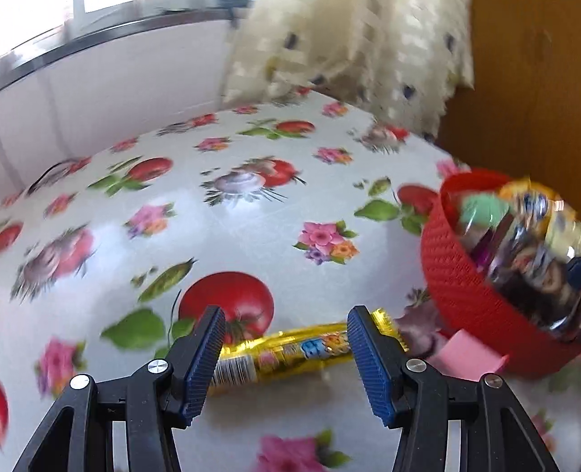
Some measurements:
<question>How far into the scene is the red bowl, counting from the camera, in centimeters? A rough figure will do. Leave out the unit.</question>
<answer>16</answer>
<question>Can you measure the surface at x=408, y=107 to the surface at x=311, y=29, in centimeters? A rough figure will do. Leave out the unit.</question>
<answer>40</answer>
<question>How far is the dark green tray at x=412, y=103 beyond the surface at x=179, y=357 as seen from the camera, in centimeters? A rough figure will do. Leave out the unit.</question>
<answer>No dark green tray in view.</answer>
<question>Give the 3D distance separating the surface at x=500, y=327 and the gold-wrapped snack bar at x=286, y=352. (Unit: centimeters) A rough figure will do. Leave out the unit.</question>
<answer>13</answer>
